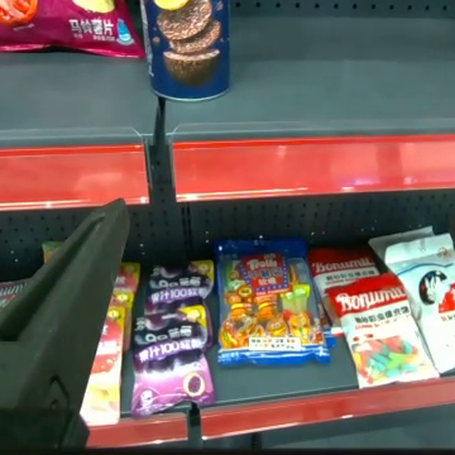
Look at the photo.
**What does the candy packets seen at (262, 303) measure across?**
6.2 inches.

**what depth is the candy packets seen at (262, 303) at**
25.4 inches.

